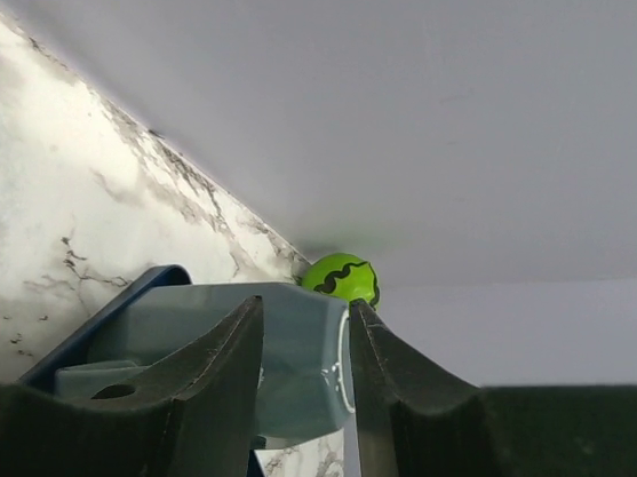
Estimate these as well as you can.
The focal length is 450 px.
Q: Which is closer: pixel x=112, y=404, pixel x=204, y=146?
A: Pixel x=112, y=404.
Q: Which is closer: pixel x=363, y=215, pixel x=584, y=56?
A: Pixel x=584, y=56.
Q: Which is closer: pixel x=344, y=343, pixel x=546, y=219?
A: Pixel x=344, y=343.
